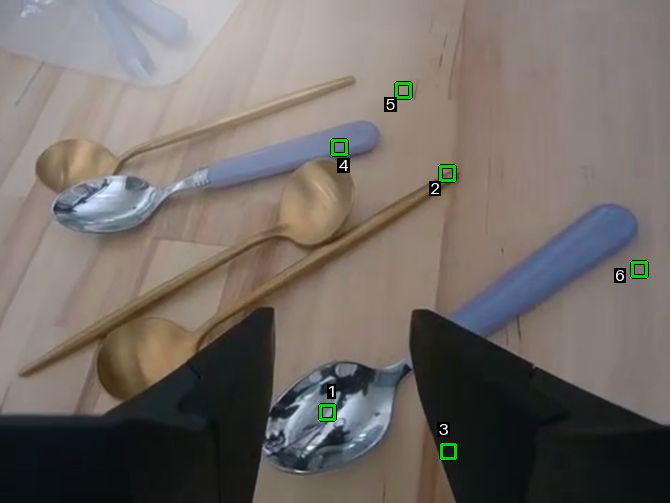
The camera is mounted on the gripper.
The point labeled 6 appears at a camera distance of 18.3 cm.
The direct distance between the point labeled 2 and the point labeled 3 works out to 14.9 cm.
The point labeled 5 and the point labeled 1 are 16.8 cm apart.
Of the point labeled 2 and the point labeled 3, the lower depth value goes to the point labeled 3.
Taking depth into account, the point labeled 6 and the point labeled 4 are 13.7 cm apart.
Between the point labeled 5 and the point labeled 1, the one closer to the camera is the point labeled 1.
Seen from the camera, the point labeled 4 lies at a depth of 22.4 cm.
